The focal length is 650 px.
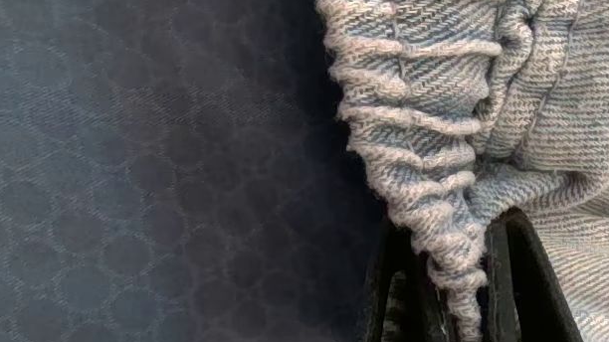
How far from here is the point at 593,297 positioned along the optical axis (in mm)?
130

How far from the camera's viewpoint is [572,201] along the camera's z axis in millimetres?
119

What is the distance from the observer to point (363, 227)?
0.12m

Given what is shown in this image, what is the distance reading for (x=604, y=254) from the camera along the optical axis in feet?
0.42

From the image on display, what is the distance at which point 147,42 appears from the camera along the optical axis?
0.11 meters

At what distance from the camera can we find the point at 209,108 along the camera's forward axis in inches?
4.50

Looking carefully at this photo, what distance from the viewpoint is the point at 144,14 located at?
0.11m

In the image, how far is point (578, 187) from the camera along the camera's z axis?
117 mm
